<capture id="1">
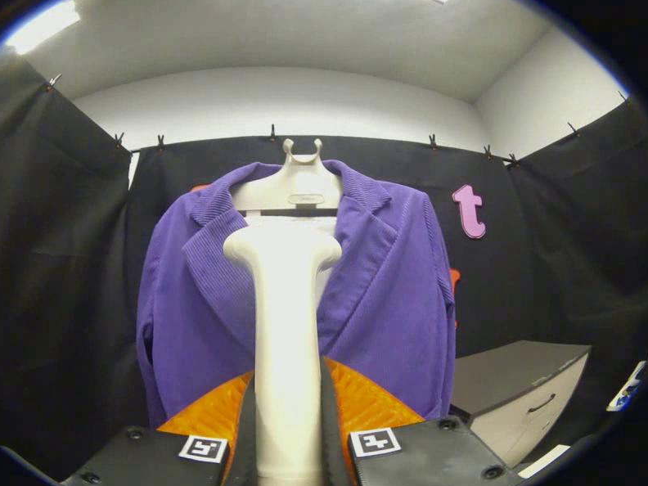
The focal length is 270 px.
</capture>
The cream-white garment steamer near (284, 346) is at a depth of 11.3 centimeters.
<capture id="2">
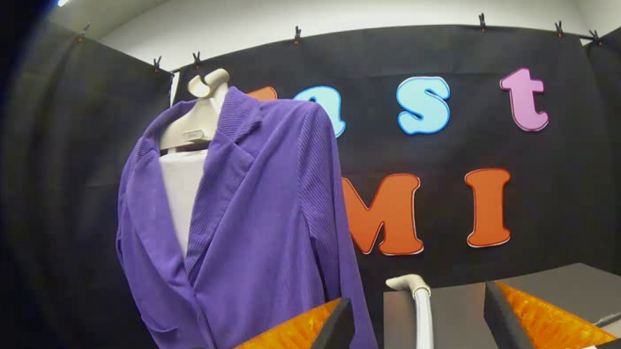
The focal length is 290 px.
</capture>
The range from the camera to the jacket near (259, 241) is 36.9 centimeters.
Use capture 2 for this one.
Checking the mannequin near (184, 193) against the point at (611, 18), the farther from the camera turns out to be the point at (611, 18).
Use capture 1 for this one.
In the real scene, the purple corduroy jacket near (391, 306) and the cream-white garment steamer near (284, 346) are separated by 23.5 centimeters, point to point.
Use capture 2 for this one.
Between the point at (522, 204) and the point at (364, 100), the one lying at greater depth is the point at (364, 100).
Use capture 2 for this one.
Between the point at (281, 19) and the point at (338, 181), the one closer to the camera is the point at (338, 181).
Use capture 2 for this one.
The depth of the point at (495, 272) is 82.6 centimeters.
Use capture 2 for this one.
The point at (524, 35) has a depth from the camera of 88.2 centimeters.
